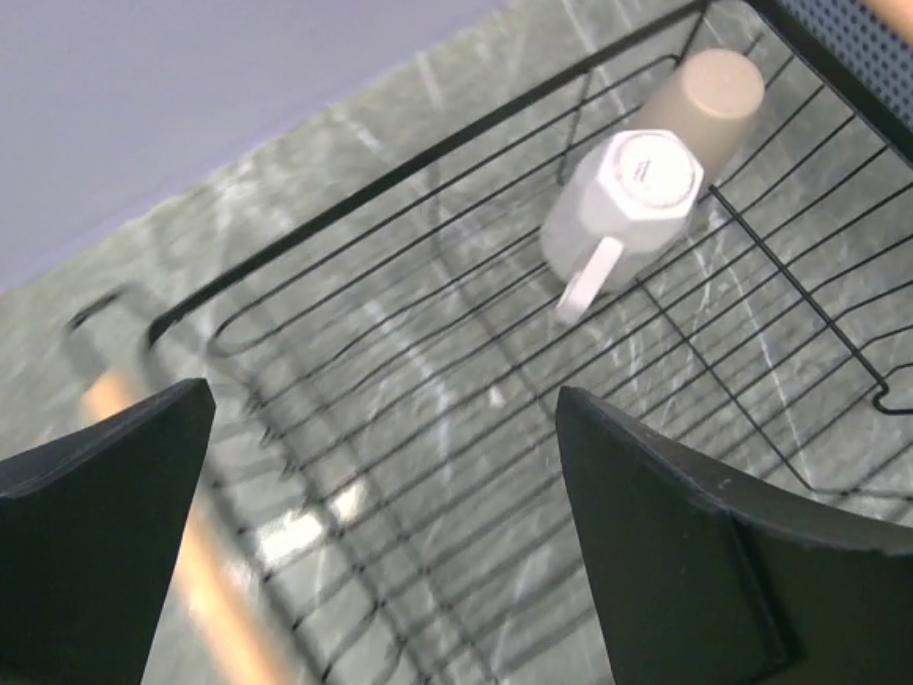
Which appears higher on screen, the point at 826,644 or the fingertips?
the fingertips
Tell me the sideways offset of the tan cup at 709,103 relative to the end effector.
right: 19.0 cm
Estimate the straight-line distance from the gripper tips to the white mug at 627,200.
~26.2 cm
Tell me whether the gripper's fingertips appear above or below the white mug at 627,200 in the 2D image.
below
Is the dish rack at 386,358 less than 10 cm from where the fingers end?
no
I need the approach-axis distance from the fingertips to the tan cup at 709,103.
~26.8 cm
